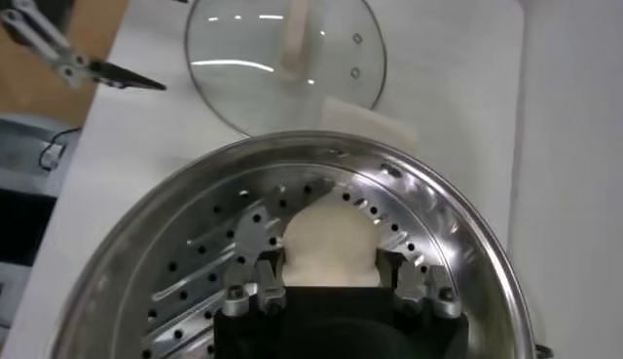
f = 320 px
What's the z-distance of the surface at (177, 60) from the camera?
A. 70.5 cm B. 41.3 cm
B
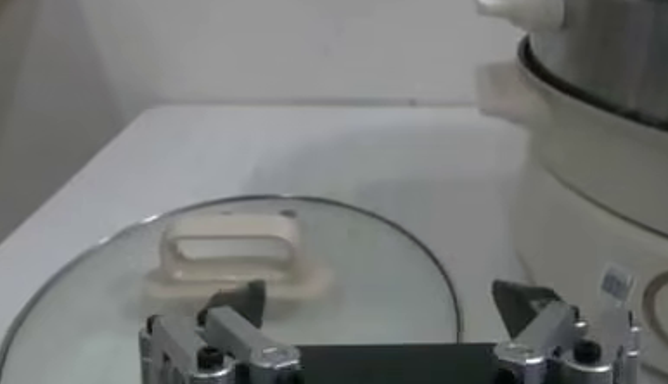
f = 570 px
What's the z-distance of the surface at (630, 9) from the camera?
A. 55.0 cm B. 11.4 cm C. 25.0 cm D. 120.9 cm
C
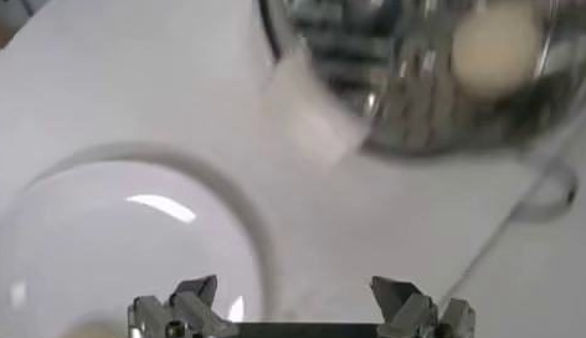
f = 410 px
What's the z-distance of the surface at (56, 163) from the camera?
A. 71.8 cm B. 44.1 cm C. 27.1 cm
B
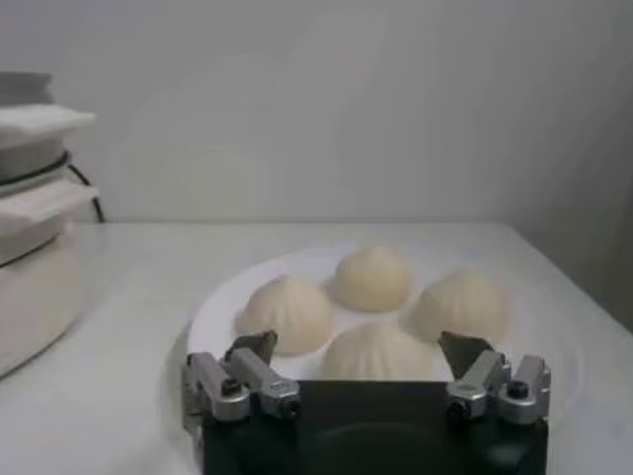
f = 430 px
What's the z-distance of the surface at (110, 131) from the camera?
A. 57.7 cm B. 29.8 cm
A
